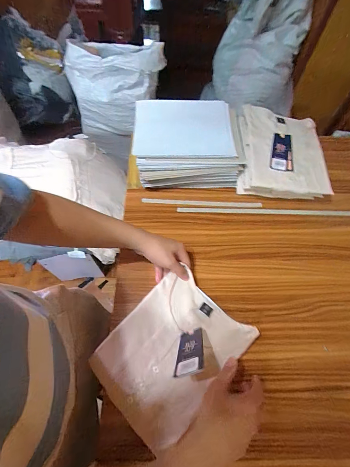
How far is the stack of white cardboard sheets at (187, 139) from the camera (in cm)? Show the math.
Opposite edges: (131, 148), (243, 148)
Actual span ≈ 31.4 cm
Apparent span = 243 - 131 = 112 px
Focal length ≈ 240 px
Depth = focal length × actual span / apparent span = 240 × 31.4 / 112 = 67.3 cm
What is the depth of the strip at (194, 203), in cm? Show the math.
Opposite edges: (141, 201), (261, 206)
Actual span ≈ 32.4 cm
Apparent span = √((261 - 141)² + (206 - 201)²) = 120 px
Depth = focal length × actual span / apparent span = 240 × 32.4 / 120 = 64.8 cm
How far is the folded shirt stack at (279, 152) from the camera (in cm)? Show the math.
Opposite edges: (236, 191), (333, 191)
Actual span ≈ 26.4 cm
Apparent span = 333 - 236 = 97 px
Depth = focal length × actual span / apparent span = 240 × 26.4 / 97 = 65.3 cm
